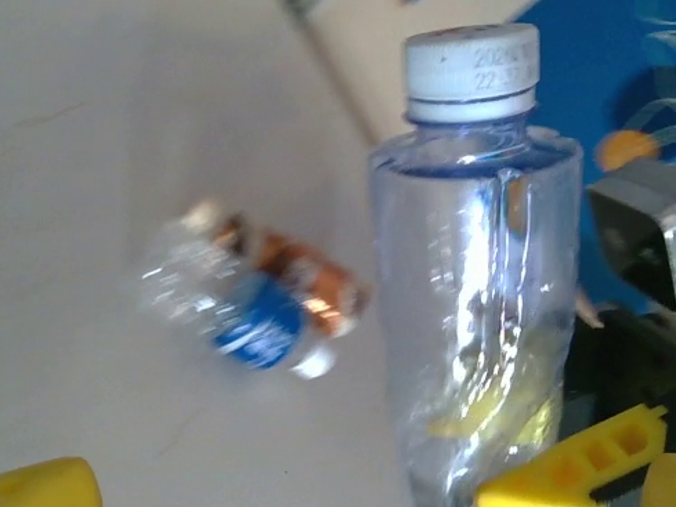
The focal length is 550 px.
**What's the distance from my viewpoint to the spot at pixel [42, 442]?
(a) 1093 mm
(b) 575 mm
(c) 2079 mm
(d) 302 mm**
d

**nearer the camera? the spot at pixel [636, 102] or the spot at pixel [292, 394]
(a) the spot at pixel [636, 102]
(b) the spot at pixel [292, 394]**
b

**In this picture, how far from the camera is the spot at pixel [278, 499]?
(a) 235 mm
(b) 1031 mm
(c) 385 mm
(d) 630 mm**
c

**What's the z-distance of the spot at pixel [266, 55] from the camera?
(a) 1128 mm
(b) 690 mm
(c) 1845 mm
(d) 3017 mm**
b

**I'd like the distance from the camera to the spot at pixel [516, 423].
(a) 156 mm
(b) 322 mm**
a

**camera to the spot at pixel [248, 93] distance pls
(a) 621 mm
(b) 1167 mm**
a

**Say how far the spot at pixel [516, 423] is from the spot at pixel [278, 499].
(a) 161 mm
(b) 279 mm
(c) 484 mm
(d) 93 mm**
b

